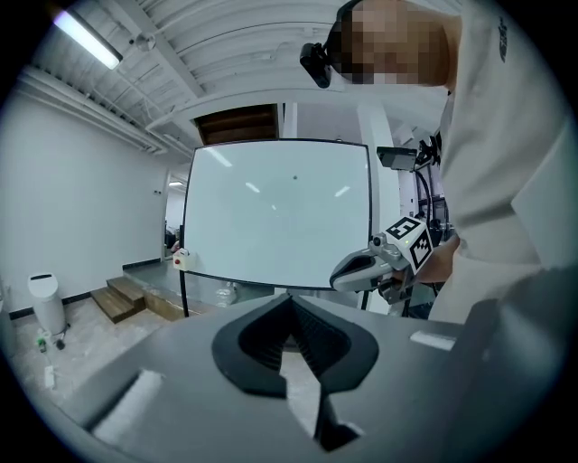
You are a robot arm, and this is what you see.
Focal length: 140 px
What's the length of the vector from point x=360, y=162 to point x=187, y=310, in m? 1.614 metres.
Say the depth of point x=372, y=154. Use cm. 104.8 centimetres.
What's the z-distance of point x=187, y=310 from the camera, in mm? 816 millimetres.
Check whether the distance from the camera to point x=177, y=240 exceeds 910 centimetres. Nope.
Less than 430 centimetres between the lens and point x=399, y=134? Yep.
